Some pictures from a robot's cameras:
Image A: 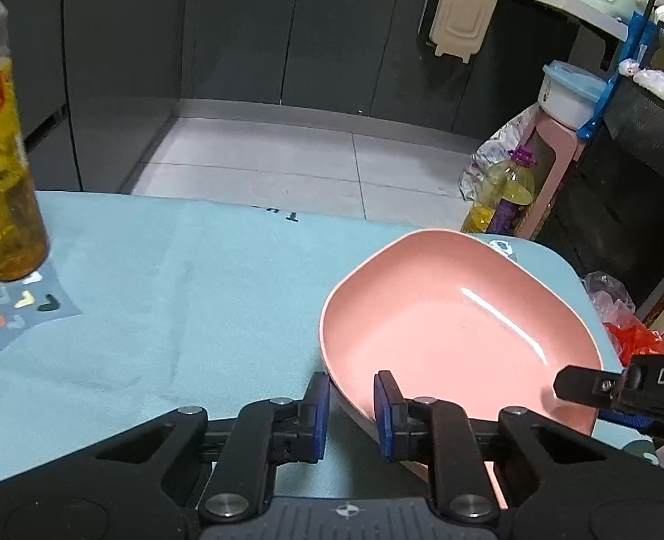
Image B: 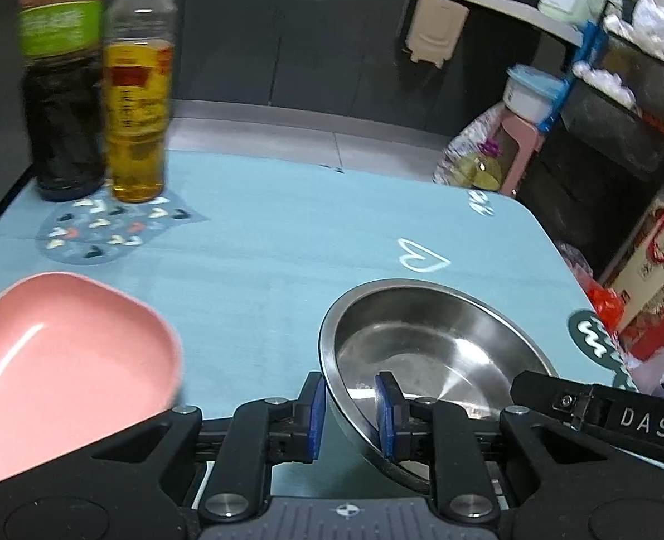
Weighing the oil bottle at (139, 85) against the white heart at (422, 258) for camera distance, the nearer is the oil bottle.
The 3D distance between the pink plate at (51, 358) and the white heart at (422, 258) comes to 0.304 m.
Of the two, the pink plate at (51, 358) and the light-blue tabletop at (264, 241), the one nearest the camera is the pink plate.
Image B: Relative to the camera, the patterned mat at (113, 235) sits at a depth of 0.308 m.
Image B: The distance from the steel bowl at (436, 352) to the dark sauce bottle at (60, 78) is 0.342 m.
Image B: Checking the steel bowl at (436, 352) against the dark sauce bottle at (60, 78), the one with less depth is the steel bowl.
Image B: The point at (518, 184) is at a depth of 1.190 m.
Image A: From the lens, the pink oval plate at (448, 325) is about 0.222 m away.
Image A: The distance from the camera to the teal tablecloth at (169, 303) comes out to 0.237 m.
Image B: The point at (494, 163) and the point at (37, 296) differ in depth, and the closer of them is the point at (37, 296).
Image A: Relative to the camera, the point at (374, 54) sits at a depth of 1.335 m.
